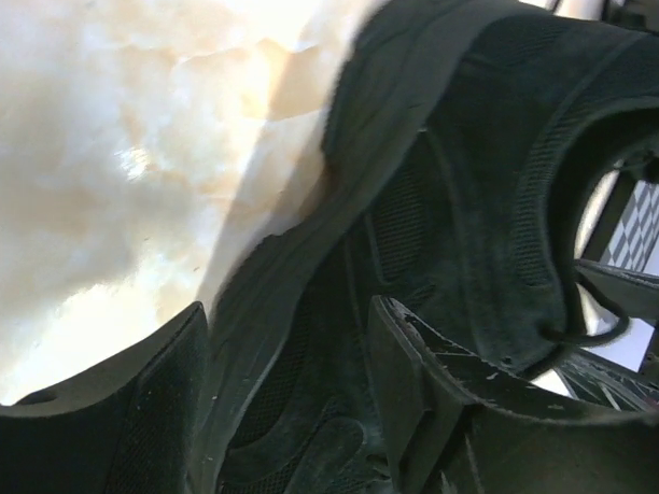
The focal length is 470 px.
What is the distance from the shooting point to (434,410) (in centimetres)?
7.8

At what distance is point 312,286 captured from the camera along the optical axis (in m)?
0.171

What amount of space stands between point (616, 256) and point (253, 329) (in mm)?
585

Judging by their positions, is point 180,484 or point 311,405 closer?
point 180,484

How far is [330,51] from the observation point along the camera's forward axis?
0.190 meters

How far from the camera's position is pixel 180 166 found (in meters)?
0.157

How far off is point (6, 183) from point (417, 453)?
12.3 cm

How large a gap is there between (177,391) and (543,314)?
0.127m

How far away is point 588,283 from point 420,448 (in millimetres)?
227

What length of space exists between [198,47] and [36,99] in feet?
0.175

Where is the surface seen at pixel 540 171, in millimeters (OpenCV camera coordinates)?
(69, -25, 158)

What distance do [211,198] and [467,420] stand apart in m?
0.130

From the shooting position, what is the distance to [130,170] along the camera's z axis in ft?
0.476

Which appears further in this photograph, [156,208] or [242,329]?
[242,329]

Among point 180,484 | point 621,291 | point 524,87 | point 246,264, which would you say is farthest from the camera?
point 621,291

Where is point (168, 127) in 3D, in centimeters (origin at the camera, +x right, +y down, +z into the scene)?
(-5.3, -3.9, 15.0)

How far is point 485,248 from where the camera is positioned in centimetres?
16.2

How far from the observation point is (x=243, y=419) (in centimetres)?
17.5

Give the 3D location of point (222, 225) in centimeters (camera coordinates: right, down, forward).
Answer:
(-4.2, -0.8, 17.8)

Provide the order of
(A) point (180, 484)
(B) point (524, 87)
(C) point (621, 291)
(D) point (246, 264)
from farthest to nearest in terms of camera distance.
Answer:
(C) point (621, 291)
(D) point (246, 264)
(B) point (524, 87)
(A) point (180, 484)

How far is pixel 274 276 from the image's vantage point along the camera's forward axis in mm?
179

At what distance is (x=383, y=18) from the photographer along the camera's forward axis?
20.0 cm
